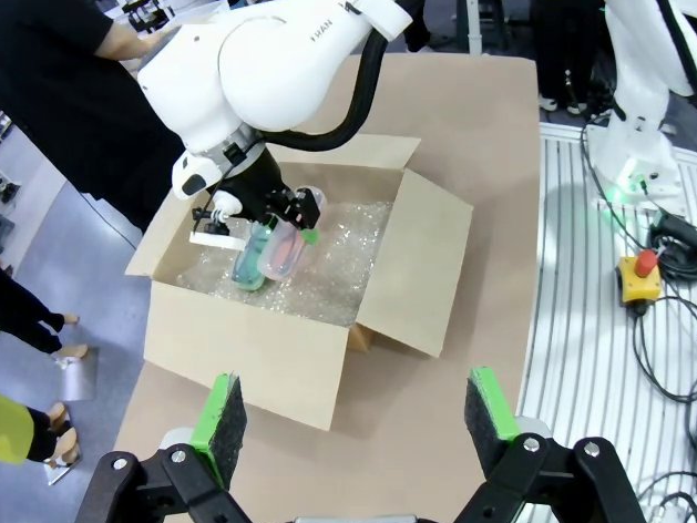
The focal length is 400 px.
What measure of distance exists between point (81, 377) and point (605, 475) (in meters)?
2.319

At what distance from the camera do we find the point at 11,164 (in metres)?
2.968

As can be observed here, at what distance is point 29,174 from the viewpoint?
3050mm

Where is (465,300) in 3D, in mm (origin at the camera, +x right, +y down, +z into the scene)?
(167, 56, 555)

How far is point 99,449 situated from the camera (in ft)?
5.015

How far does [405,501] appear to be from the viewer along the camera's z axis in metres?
0.438

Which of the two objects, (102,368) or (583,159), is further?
(102,368)

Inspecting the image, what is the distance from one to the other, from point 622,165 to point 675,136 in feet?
5.086

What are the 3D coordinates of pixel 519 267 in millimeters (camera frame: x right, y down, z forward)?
(252, 8, 558)

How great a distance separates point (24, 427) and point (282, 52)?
75.08 inches

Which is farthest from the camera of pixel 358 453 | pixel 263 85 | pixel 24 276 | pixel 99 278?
pixel 24 276

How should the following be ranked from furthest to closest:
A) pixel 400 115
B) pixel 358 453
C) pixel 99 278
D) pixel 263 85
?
pixel 99 278 > pixel 400 115 > pixel 358 453 > pixel 263 85

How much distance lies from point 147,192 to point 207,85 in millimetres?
815

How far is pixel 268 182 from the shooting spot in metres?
0.501

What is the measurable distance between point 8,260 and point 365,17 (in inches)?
145.74

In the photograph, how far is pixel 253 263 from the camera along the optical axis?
2.125 feet

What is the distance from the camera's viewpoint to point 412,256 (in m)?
0.515

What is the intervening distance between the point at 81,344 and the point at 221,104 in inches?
84.01

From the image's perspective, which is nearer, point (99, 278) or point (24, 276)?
point (99, 278)

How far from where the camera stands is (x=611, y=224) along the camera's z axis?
703 millimetres

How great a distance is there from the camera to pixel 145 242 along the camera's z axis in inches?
26.45

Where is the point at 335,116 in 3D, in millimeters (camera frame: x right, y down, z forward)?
(-29, -310, 824)

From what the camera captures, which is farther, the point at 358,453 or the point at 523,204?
the point at 523,204
